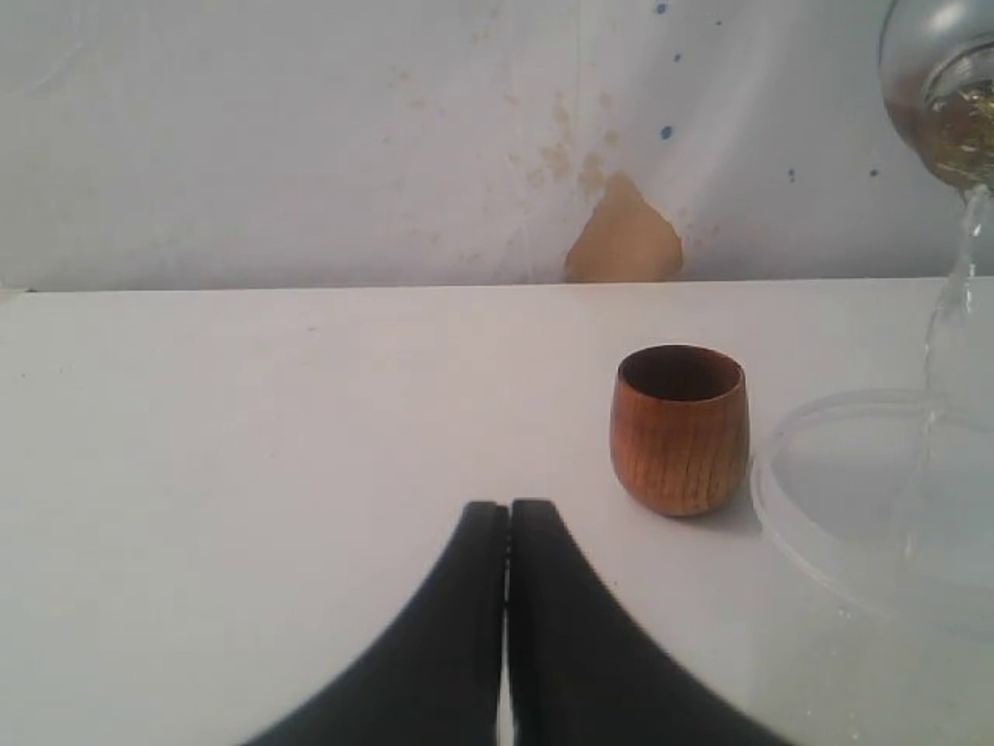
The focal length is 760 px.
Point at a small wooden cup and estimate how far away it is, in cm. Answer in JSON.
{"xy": [681, 404], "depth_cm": 37.8}
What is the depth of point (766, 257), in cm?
70.3
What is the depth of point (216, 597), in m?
0.390
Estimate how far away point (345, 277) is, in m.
0.752
